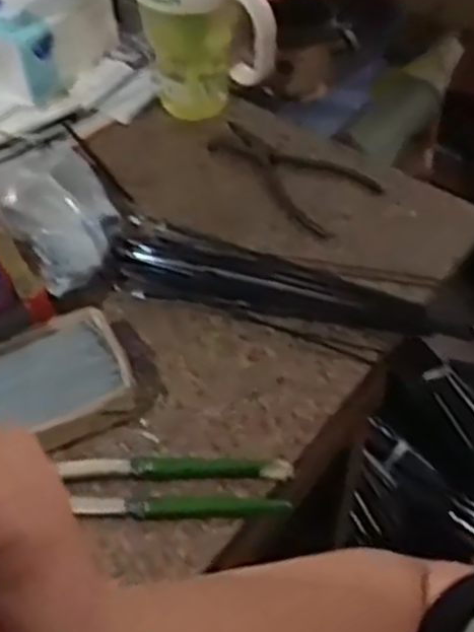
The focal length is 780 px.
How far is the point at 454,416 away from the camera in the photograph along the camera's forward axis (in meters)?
1.274

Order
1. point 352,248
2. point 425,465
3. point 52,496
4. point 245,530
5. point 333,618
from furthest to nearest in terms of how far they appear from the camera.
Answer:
point 425,465
point 352,248
point 245,530
point 333,618
point 52,496

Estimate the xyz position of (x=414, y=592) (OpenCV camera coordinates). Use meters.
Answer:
(0.071, 0.109, 0.333)

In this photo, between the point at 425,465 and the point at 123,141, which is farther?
the point at 425,465

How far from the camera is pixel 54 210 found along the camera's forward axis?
647 mm

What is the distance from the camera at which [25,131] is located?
0.793 metres

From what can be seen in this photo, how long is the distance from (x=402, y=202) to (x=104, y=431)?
0.356 m

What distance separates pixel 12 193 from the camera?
0.617m

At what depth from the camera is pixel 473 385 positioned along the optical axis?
137.8cm

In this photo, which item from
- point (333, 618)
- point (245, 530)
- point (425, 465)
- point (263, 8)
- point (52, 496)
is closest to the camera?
point (52, 496)

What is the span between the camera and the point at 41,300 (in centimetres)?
60.6

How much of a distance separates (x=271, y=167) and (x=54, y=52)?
0.255 metres

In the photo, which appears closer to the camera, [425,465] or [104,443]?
[104,443]

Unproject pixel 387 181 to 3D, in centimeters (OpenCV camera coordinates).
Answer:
(14.6, -13.2, 75.7)

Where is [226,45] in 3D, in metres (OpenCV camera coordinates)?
(-0.010, -0.288, 0.804)

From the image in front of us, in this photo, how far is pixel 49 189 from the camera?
64.6cm

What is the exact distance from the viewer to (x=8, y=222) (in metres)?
0.605

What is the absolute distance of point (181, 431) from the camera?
0.584m

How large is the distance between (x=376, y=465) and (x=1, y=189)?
834 mm

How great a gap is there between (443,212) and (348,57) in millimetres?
280

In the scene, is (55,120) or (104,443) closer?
(104,443)

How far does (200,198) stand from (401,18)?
52.0 centimetres

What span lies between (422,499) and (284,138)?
68.0 centimetres
